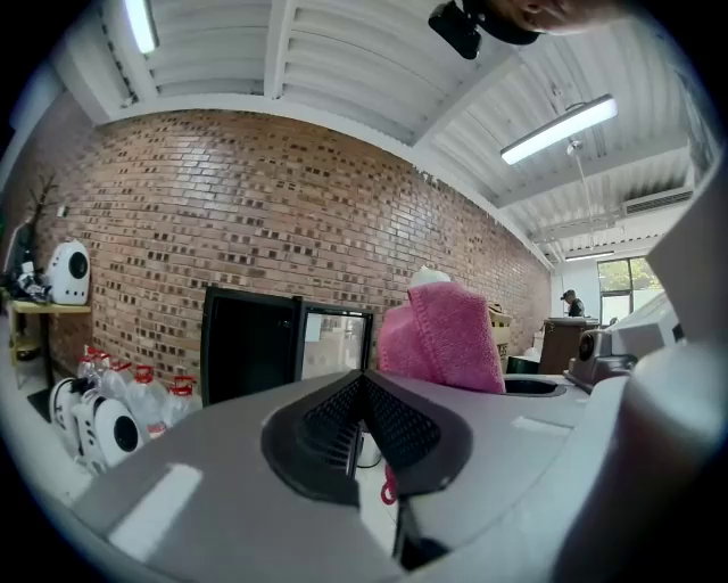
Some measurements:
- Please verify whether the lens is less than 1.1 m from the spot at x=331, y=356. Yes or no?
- Yes.
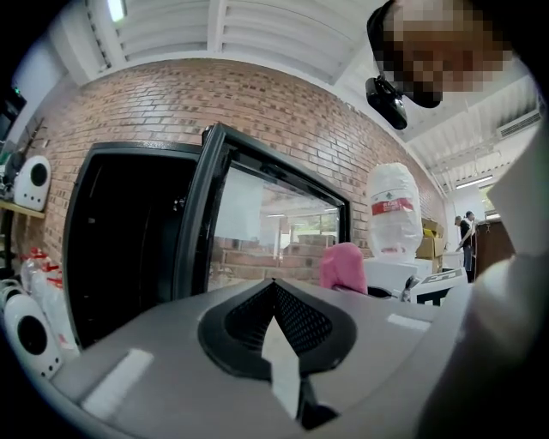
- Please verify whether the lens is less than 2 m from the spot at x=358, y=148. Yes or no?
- Yes.
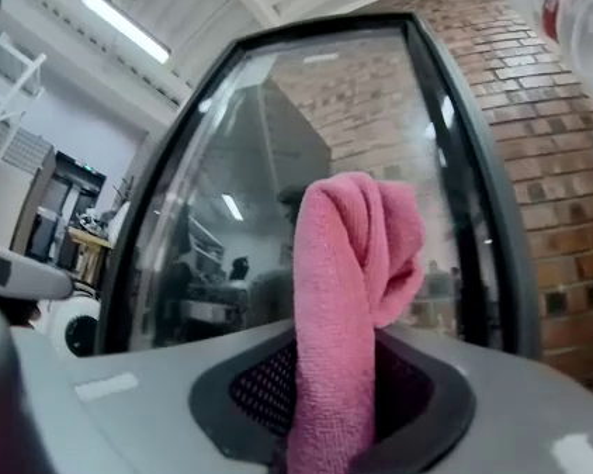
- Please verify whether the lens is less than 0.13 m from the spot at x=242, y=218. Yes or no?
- No.
